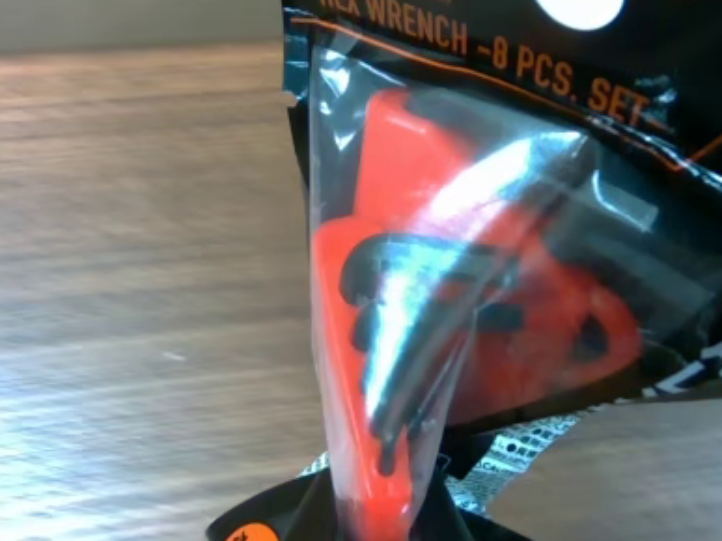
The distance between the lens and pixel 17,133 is 19.0cm.
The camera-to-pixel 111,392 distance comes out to 16.5cm.
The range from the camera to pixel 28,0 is 19.5cm.
